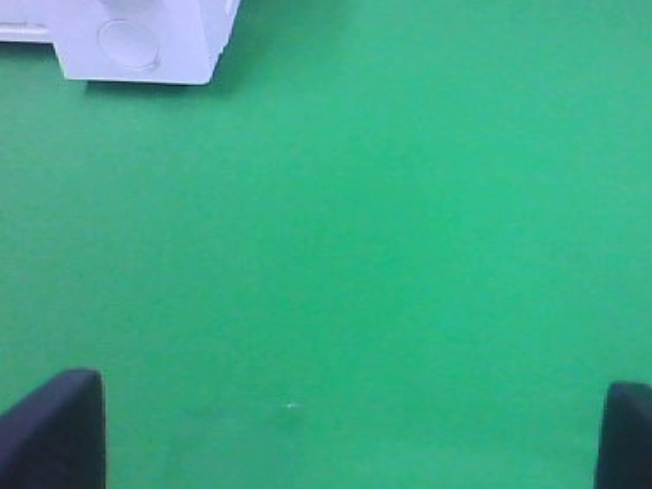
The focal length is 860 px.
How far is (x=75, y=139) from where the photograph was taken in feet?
1.673

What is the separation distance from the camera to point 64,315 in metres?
0.428

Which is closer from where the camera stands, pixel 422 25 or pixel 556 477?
pixel 556 477

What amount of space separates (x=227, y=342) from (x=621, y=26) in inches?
13.39

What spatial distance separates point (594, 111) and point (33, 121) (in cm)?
33.4

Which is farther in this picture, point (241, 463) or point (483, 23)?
point (483, 23)

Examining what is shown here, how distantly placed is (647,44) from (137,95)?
32.5 centimetres

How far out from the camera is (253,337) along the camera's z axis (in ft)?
1.356

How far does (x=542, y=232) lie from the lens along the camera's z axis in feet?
1.469

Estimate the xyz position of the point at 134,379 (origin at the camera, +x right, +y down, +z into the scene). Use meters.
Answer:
(-0.087, 0.061, 0.402)

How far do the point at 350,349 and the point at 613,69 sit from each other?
26.2cm

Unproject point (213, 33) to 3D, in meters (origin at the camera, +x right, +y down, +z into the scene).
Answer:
(-0.066, -0.125, 0.511)

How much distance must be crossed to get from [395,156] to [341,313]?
113 mm

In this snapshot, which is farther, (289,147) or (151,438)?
(289,147)

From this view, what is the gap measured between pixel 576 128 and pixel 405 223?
0.415ft

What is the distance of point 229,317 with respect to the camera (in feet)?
1.385

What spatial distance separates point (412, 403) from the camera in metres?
0.387

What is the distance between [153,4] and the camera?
47.7cm

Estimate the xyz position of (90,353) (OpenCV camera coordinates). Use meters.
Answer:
(-0.110, 0.051, 0.413)

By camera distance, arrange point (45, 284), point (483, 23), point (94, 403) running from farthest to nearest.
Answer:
point (483, 23) → point (45, 284) → point (94, 403)

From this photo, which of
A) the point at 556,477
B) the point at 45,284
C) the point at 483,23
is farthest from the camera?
the point at 483,23

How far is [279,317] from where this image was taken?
420 mm

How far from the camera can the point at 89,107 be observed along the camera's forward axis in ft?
1.731
